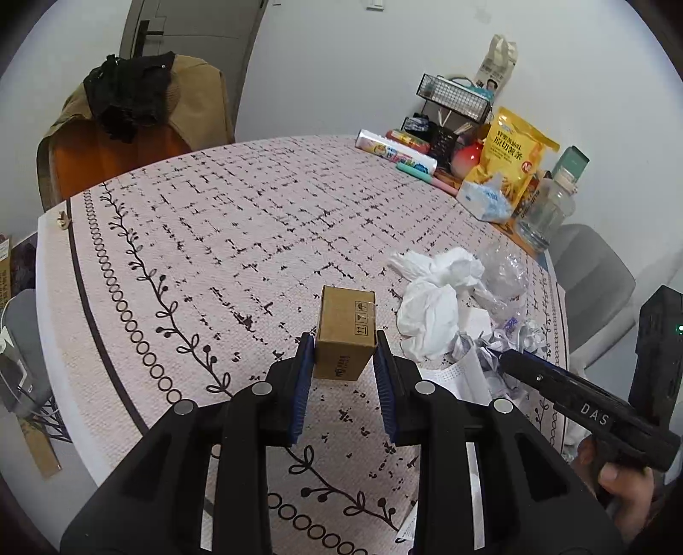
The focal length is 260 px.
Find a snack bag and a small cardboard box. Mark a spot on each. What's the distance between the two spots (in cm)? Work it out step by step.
Snack bag: pixel (513, 147), depth ≈ 56.1 cm
Small cardboard box: pixel (345, 338), depth ≈ 11.0 cm
Offset across the image ≈ 61.9 cm
Depth offset = 56.1 − 11.0 = 45.1 cm
Distance = √(offset across the image² + depth offset²) = √(61.9² + 45.1²) = 76.6 cm
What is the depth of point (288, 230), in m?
0.279
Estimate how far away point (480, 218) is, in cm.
50.5
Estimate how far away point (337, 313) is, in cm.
11.8
